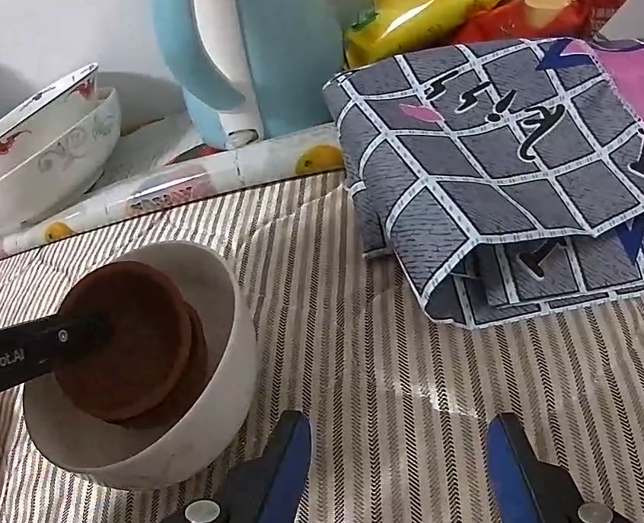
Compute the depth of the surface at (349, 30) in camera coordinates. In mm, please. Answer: 360 millimeters
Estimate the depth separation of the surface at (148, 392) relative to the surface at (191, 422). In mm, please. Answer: 34 millimeters
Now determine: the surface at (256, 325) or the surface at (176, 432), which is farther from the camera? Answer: the surface at (256, 325)
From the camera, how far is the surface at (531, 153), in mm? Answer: 238 millimeters
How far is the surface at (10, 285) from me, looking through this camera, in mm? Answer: 371 millimeters
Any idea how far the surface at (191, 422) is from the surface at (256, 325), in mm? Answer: 103 millimeters
